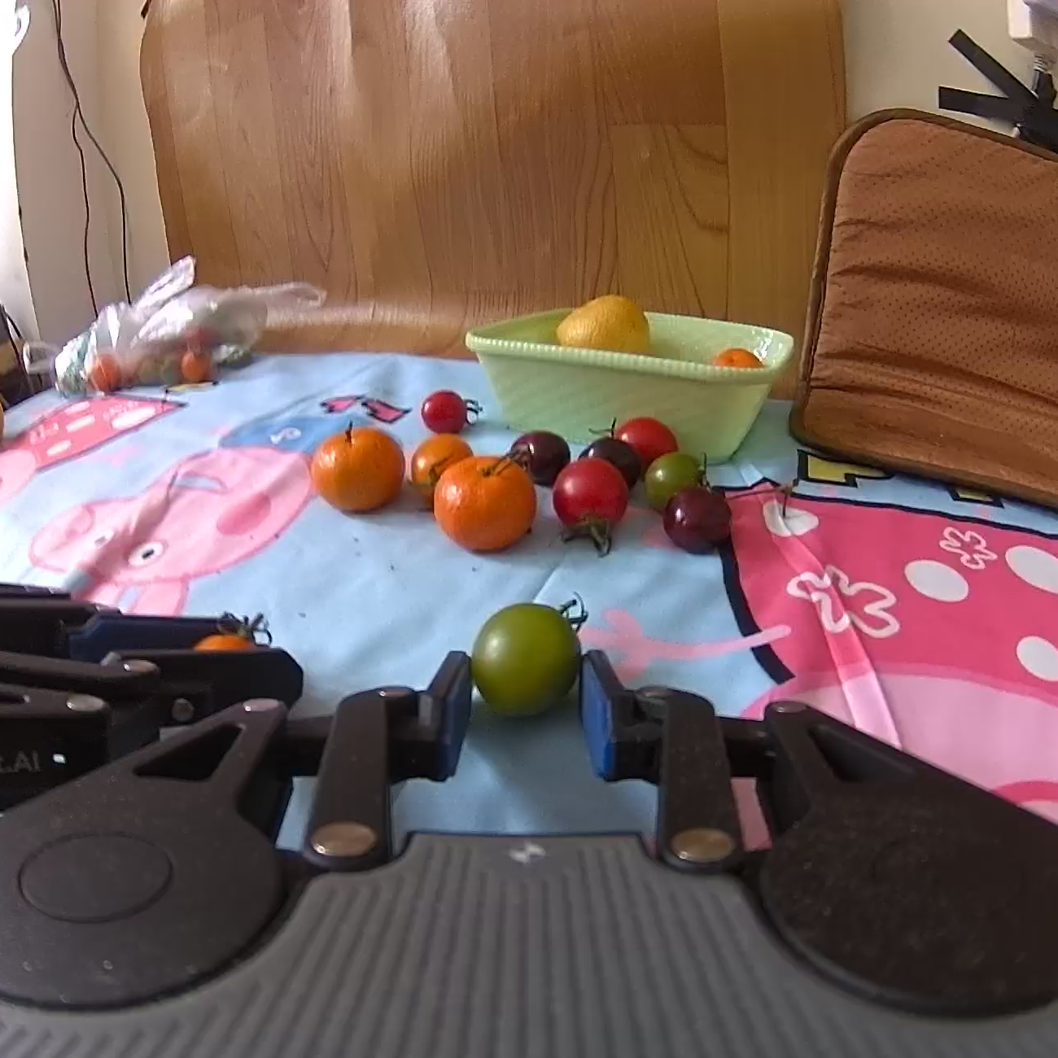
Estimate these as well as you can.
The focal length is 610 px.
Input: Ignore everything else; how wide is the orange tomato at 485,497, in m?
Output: Roughly 0.039 m.
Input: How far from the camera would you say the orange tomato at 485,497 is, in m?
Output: Roughly 0.222 m.
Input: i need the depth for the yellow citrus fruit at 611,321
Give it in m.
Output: Roughly 0.372 m.
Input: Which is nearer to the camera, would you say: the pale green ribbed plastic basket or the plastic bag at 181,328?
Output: The pale green ribbed plastic basket.
